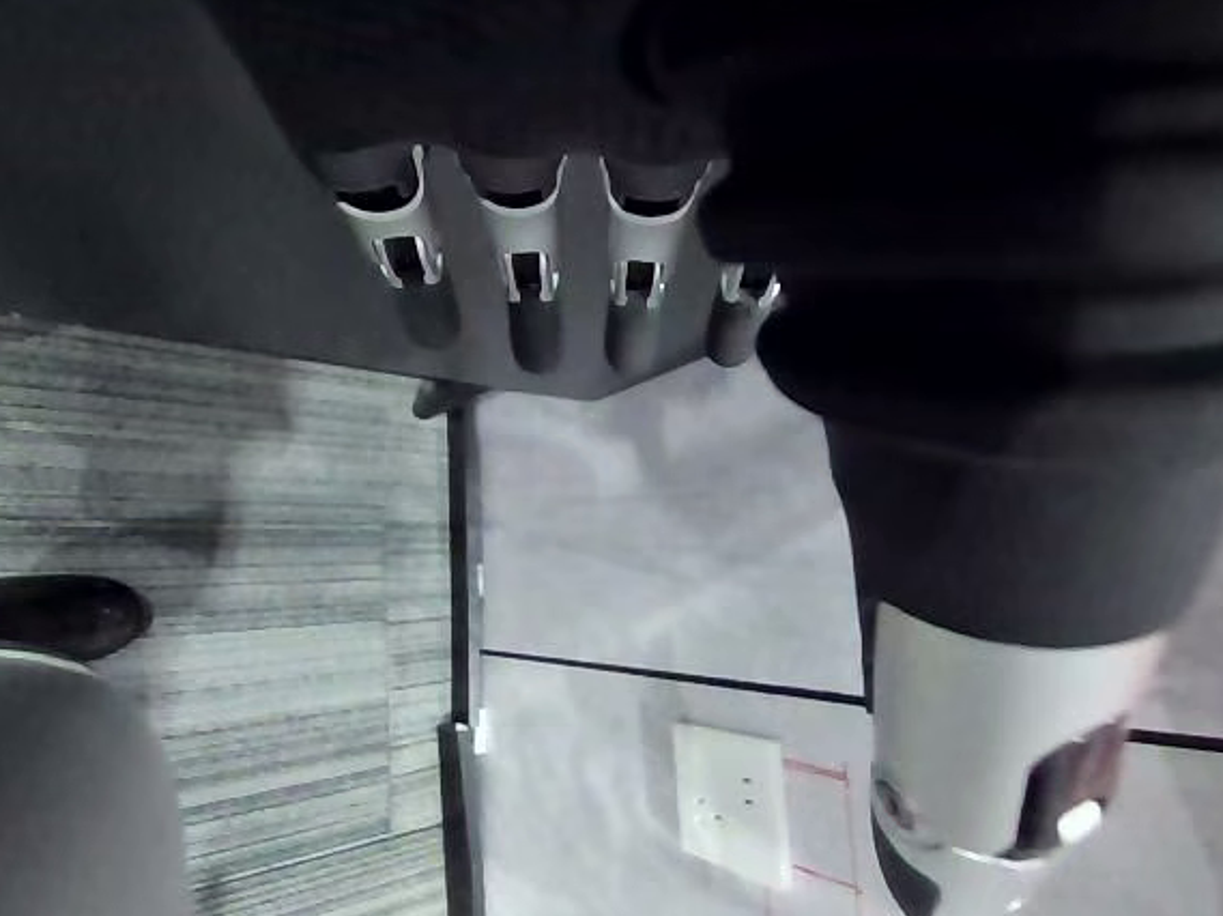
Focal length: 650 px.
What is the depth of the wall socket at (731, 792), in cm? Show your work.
Actual size ≈ 9.1 cm
Opposite edges: (727, 732), (737, 874)
Apparent size = √((737 - 727)² + (874 - 732)²) = 142 px
Depth = focal length · actual size / apparent size = 650 · 9.1 / 142 = 41.7 cm
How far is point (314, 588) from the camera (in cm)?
61.8
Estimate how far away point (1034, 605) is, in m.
0.06
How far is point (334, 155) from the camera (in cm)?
7.3
